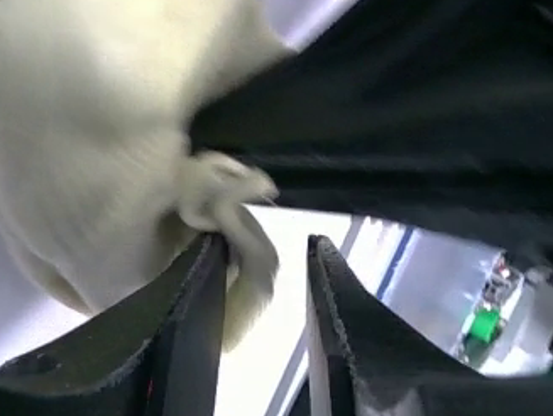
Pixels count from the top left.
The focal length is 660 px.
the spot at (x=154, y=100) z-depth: 13 centimeters
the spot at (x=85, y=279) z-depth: 13 centimeters
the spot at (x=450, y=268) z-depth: 53 centimeters
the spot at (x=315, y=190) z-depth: 14 centimeters
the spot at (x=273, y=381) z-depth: 30 centimeters
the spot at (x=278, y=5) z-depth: 17 centimeters
